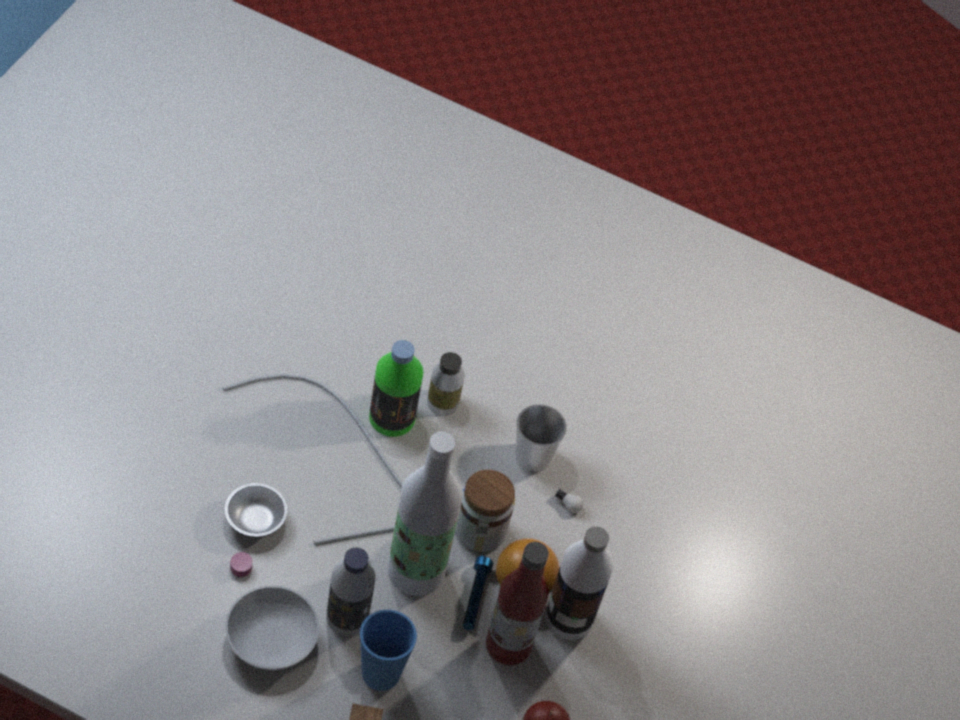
(1) what is distance of the bulb seen at [570, 501] to the camera
Report lengths in meters. Roughly is fine.
Solution: 2.6
(2) Which of these two is further from the camera: the bowl seen at [272, 627], point [637, 5]?
Solution: point [637, 5]
(3) Tell me how far into the scene the jar seen at [485, 510] sits, measured from the camera. Report lengths in meters. Roughly is fine.
Solution: 2.5
